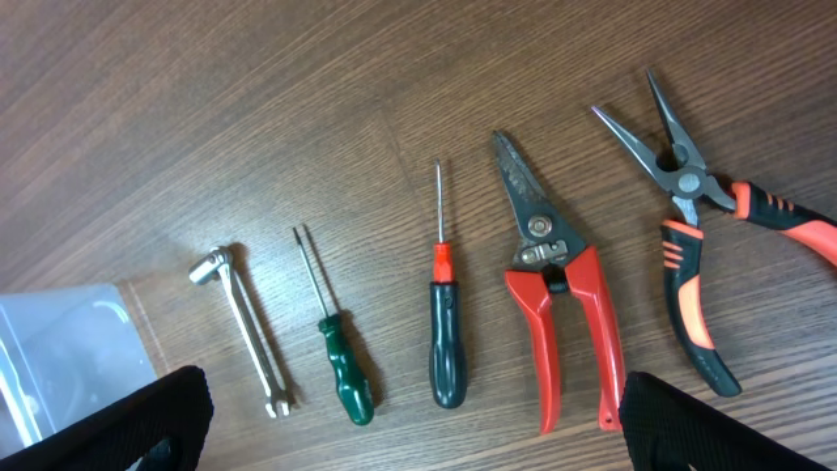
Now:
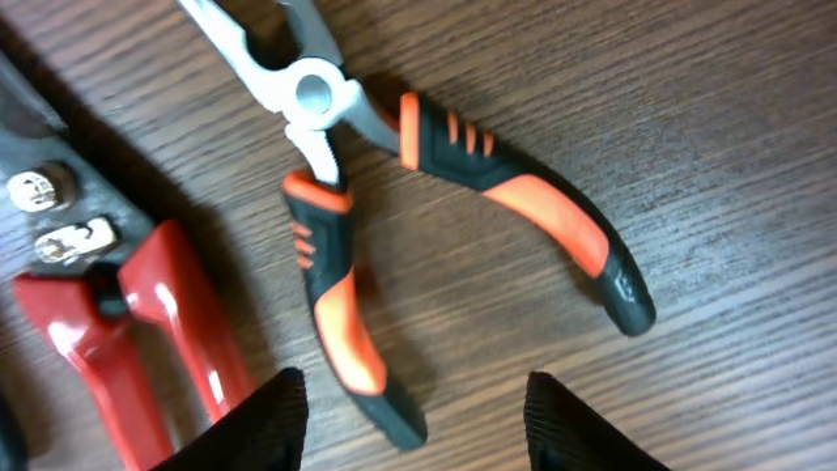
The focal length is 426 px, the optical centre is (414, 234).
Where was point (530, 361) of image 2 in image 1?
[814, 350]
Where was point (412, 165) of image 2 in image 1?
[744, 216]
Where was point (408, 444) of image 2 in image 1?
[729, 392]
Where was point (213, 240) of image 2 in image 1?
[605, 258]
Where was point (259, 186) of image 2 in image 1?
[635, 230]
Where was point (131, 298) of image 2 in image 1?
[571, 283]
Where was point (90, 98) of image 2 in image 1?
[556, 186]
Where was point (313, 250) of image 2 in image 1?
[681, 259]
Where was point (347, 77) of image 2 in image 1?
[707, 174]
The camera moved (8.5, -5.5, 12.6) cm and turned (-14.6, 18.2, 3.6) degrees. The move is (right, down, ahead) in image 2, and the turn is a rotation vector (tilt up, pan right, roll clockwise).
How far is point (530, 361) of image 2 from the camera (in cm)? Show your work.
Same point in image 1: (814, 350)
Lens distortion: small
Corrected for the turn = (814, 350) rotated by (14.6, -18.2, -3.6) degrees = (608, 211)
Parallax in y = 211 - 361 = -150 px
Pixels from centre = 211 - 234 = -23 px
Depth = (focal length * move down - pixels from centre * move ahead) / parallax = (426 * (-5.5) - (-23) * 12.6) / (-150) = (-2343 - (-289.8)) / (-150) = -2053.2 / (-150) = 13.7 cm
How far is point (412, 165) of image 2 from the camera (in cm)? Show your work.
Same point in image 1: (744, 216)
Lens distortion: small
Corrected for the turn = (744, 216) rotated by (14.6, -18.2, -3.6) degrees = (570, 101)
Parallax in x = 570 - 412 = 158 px
Pixels from centre = 570 - 414 = 156 px
Depth = (focal length * move right - pixels from centre * move ahead) / parallax = (426 * 8.5 - 156 * 12.6) / 158 = (3621 - 1965.6) / 158 = 1655.4 / 158 = 10.5 cm
